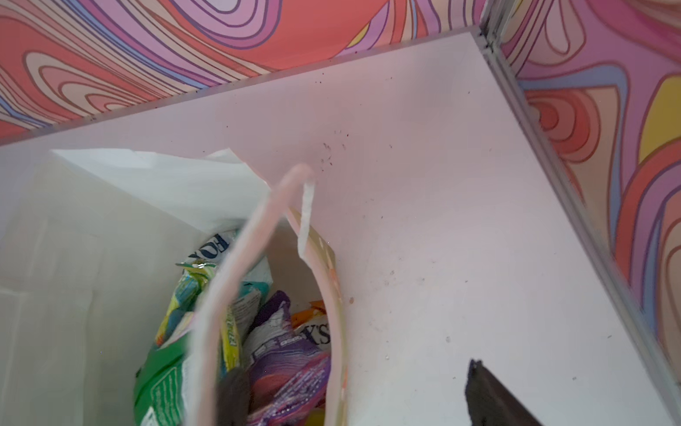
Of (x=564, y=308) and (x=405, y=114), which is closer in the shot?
(x=564, y=308)

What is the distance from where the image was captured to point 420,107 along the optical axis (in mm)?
481

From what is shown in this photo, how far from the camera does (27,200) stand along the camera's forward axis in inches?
6.63

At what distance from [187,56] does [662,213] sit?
0.706m

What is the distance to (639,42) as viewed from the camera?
317 millimetres

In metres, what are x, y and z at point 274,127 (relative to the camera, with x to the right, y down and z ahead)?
(-0.109, -0.133, 0.495)

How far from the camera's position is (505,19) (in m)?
0.524

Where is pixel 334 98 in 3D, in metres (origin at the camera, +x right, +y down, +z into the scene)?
(-0.009, -0.183, 0.504)

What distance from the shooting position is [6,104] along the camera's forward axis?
51.7 centimetres

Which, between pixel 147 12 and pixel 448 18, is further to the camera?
pixel 448 18

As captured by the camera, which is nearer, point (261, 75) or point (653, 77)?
point (653, 77)

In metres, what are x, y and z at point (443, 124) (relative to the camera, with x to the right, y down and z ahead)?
(0.166, -0.133, 0.465)

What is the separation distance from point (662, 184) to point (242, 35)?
2.008ft

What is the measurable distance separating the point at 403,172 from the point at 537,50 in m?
0.304

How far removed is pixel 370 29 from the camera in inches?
20.78

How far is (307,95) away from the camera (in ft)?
1.680

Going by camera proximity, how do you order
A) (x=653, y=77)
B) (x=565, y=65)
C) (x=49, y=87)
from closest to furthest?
(x=653, y=77)
(x=565, y=65)
(x=49, y=87)

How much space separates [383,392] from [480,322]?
0.142 m

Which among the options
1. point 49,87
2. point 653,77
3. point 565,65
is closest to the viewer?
point 653,77

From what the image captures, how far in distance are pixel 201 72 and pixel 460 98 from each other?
0.453 metres

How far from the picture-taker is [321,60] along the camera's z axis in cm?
55.5

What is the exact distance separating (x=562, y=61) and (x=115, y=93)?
0.741 m

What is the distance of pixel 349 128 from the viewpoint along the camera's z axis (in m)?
0.479
